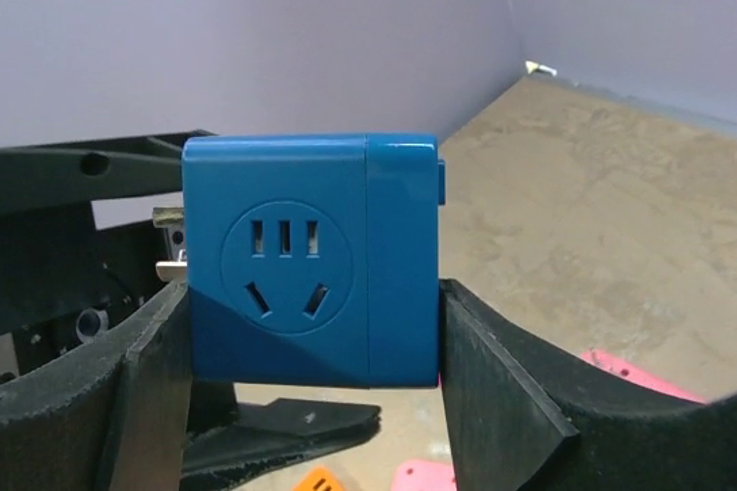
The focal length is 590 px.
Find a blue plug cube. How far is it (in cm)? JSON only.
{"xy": [310, 261], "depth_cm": 13.0}
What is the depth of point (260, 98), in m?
0.70
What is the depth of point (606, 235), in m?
0.60
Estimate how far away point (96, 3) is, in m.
0.58
